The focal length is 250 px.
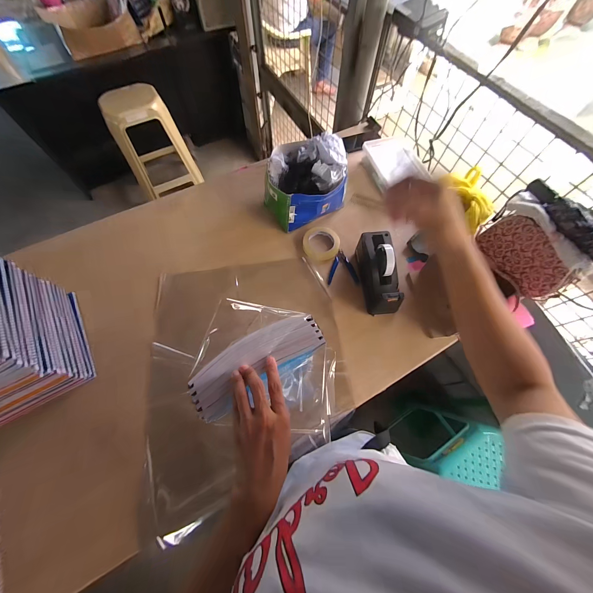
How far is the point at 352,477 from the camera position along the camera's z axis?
23.7cm

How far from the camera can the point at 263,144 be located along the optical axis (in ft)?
7.306

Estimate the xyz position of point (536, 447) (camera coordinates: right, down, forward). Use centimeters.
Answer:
(18.8, 11.8, 19.6)

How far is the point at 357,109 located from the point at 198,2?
1.522 metres

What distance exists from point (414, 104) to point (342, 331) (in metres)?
0.821

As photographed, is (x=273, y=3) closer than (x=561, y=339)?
No

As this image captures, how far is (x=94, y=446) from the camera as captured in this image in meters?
0.575

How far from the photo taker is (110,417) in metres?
0.593

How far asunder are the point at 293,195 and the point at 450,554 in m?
0.669

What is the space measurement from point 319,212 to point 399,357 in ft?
1.497

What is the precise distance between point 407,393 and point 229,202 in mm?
1330

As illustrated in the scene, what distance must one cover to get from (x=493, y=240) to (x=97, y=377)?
3.635ft

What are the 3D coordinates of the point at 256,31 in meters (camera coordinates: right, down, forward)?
(-0.255, -1.666, 1.575)

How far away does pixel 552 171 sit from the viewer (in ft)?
2.021

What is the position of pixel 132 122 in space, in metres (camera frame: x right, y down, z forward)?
(-1.074, -1.138, 1.640)

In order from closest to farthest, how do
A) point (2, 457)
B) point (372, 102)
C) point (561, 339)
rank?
1. point (2, 457)
2. point (561, 339)
3. point (372, 102)

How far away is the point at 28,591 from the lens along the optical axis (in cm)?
47.0

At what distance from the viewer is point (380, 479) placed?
22.5 cm

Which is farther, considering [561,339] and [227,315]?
[561,339]

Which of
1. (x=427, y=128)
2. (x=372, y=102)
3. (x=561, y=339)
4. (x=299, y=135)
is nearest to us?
(x=561, y=339)

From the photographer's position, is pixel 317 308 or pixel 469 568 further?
pixel 317 308

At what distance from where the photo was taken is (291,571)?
194mm

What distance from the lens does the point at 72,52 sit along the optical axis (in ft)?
5.160
